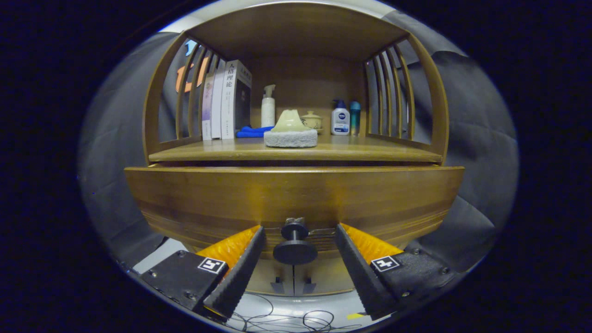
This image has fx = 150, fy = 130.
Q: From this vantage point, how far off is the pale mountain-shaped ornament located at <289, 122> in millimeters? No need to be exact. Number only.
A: 183
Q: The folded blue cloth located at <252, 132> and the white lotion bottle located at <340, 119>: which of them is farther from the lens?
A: white lotion bottle
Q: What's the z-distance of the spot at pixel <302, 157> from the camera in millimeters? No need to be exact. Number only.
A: 164
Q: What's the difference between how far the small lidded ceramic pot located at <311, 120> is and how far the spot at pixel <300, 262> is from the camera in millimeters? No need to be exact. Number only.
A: 309
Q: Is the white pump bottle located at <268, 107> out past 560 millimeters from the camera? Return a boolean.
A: false
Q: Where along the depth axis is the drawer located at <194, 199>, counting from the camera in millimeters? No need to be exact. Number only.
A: 128
